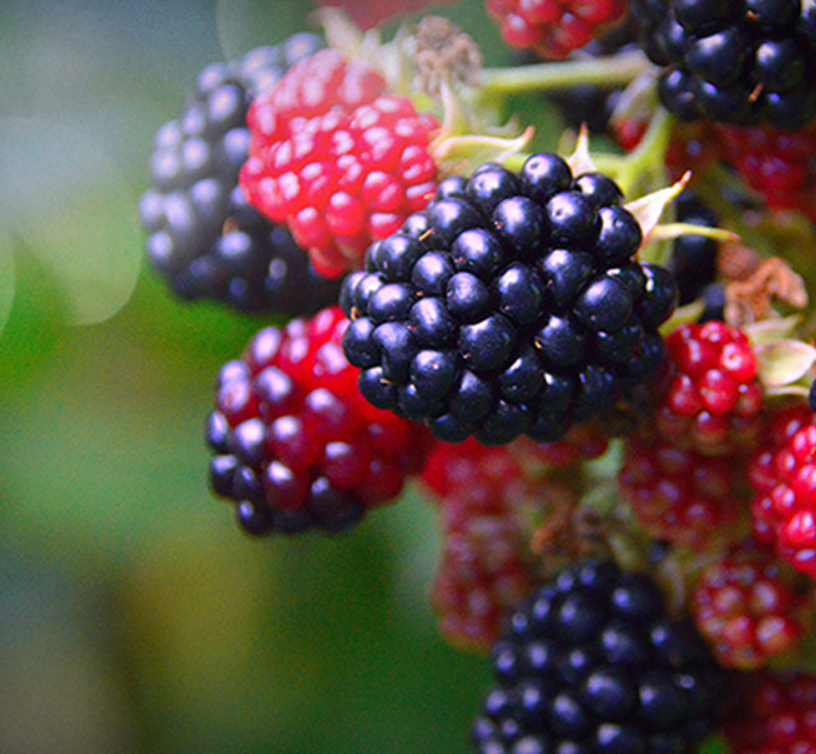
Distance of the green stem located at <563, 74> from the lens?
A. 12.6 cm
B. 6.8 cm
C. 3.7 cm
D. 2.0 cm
A. 12.6 cm
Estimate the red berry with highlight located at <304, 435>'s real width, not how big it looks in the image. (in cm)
1.7 cm
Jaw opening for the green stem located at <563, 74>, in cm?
0.2 cm
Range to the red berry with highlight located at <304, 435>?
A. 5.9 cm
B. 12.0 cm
B. 12.0 cm
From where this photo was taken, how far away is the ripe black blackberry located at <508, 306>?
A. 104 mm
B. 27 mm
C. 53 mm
A. 104 mm
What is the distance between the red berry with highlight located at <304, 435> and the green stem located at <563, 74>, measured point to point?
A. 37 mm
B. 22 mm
A. 37 mm
